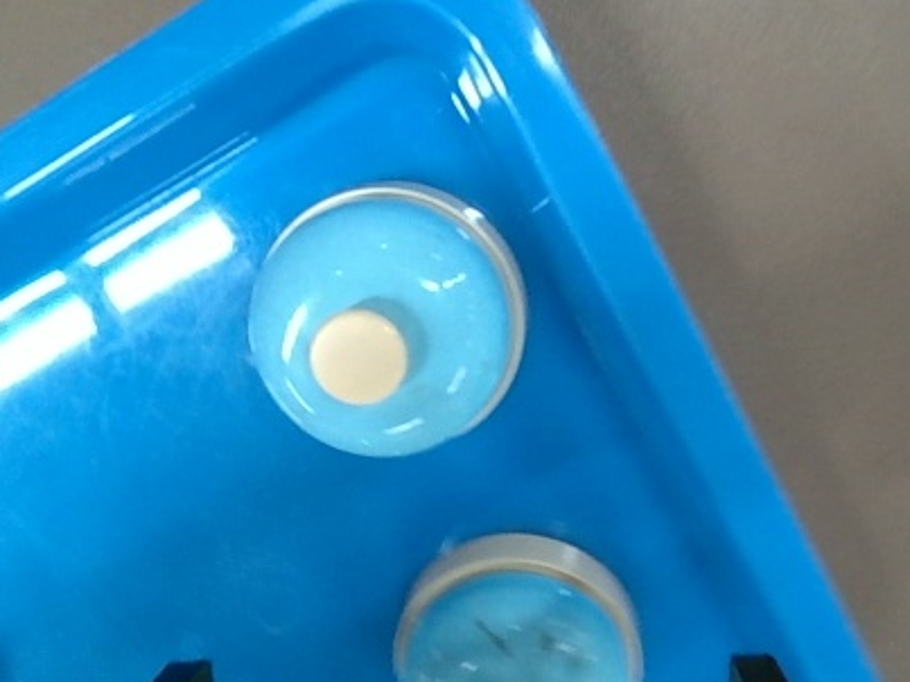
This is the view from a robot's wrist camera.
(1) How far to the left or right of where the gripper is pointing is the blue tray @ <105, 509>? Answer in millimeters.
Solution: 103 to the left
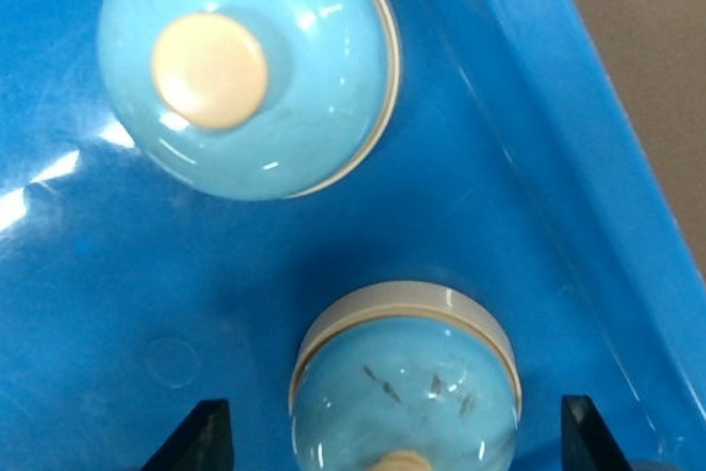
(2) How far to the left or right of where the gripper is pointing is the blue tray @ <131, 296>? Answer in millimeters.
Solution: 73 to the left
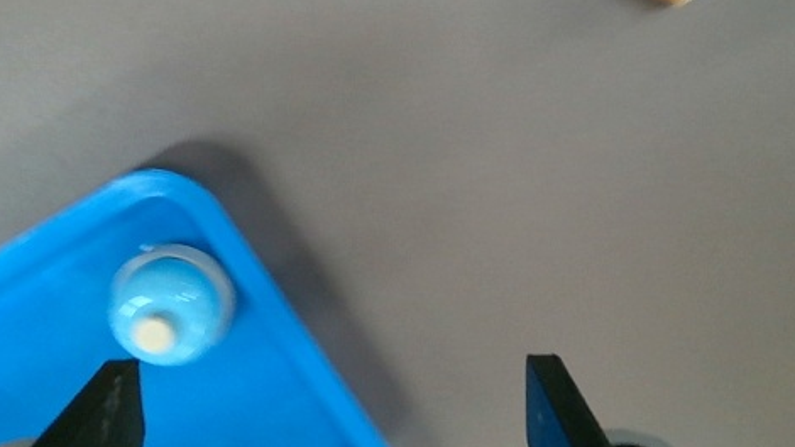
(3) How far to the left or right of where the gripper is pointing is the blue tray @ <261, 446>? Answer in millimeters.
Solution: 57 to the left
